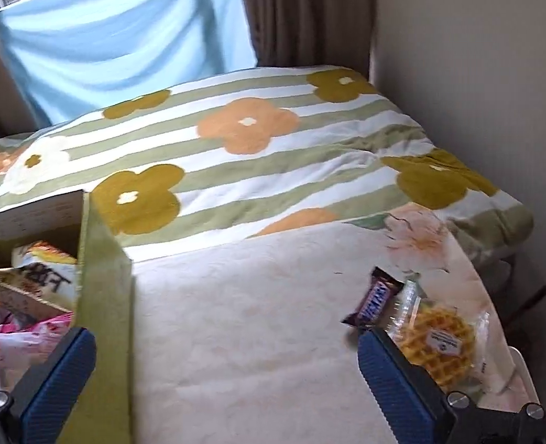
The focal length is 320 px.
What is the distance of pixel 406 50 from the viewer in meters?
0.983

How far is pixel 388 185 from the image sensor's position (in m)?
0.634

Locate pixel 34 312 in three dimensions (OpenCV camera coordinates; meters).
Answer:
(-0.196, 0.074, 0.207)

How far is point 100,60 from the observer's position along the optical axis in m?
1.164

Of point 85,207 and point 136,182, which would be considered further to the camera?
point 136,182

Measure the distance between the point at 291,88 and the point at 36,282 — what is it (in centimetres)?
100.1

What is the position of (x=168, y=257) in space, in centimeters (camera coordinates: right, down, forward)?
(-12.8, 4.4, 38.0)

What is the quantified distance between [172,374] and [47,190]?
2.595 ft

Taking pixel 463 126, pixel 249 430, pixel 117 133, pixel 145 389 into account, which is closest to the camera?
pixel 249 430

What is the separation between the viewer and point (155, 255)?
60.2 cm

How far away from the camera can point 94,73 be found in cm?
119.2

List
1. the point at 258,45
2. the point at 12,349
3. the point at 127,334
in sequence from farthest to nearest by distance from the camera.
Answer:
the point at 258,45 > the point at 127,334 > the point at 12,349

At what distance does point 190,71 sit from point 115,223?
3.207ft

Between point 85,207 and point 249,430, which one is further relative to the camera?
point 85,207

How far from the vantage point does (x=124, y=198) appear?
72.0 cm

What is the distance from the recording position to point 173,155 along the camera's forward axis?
32.62 inches

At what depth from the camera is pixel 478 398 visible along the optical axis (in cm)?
23.7

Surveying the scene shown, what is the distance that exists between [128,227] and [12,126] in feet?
3.694

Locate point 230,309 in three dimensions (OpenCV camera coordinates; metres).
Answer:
(-0.043, 0.091, 0.325)

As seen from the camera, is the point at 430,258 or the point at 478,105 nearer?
the point at 430,258

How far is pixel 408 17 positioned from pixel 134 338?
120.7 centimetres

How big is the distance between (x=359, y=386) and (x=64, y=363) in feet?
0.857

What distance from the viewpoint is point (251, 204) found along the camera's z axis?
69.7cm
